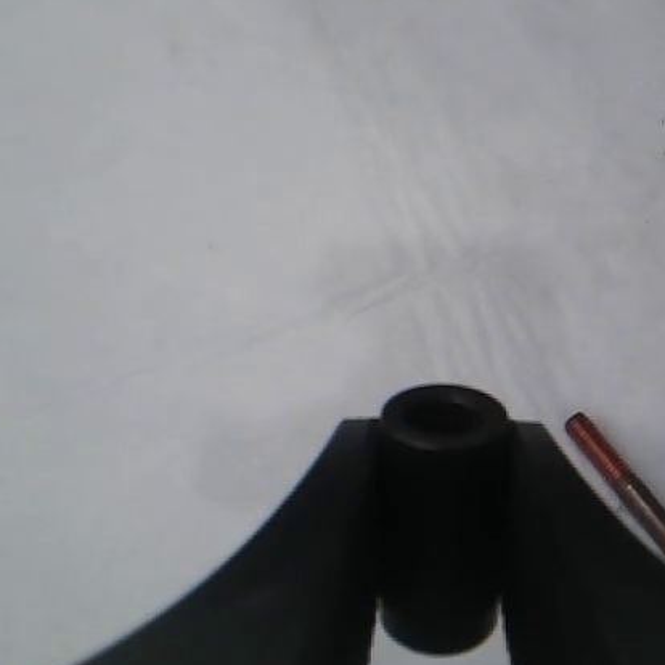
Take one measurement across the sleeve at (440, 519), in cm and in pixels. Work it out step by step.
True span ~ 3.8 cm
Edge pixels: (430, 654), (451, 384)
Span in pixels = sqrt((451 - 430)**2 + (654 - 384)**2) = 271 px
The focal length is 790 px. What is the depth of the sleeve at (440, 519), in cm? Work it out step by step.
Depth = focal length * true span / span in pixels = 790 * 3.8 / 271 = 11.1 cm
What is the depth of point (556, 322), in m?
0.30
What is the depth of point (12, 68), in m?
0.37
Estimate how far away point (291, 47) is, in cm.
37.0
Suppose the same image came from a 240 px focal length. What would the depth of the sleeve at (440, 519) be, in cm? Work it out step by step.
Depth = focal length * true span / span in pixels = 240 * 3.8 / 271 = 3.4 cm
